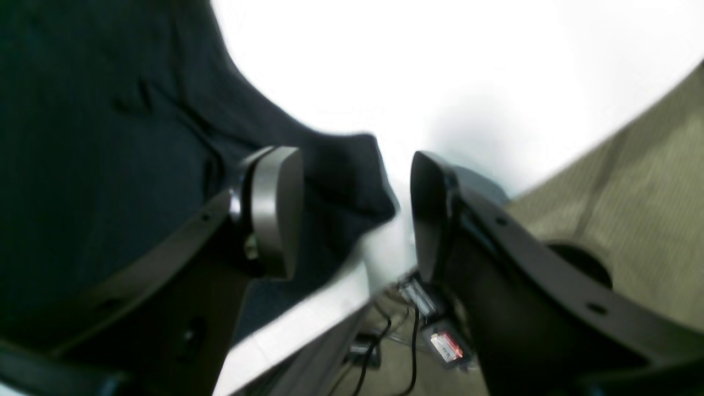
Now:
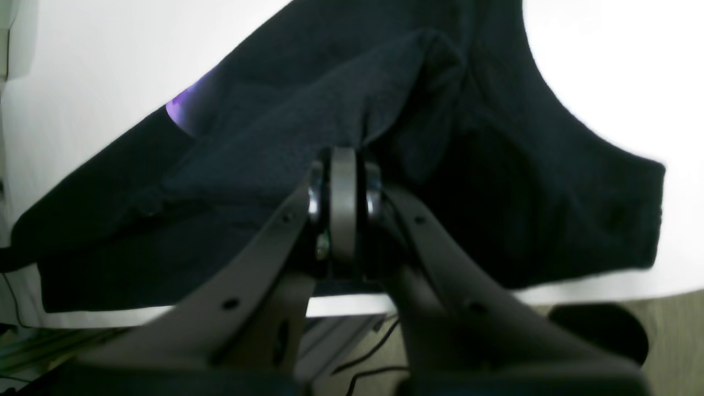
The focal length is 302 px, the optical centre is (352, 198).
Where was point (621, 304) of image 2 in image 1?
[564, 246]
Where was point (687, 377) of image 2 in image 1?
[648, 285]
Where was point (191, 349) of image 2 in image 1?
on the gripper
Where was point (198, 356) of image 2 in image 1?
on the gripper
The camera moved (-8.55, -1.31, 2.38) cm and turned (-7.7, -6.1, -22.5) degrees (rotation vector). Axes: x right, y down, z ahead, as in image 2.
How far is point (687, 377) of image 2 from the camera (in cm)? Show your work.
Match in image 1: (648, 285)
Lens distortion: too large to triangulate
Depth by eye: about 64.7 cm
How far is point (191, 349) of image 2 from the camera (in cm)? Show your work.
Match in image 1: it moves with the camera, so can't triangulate
Depth by eye: about 4.8 cm
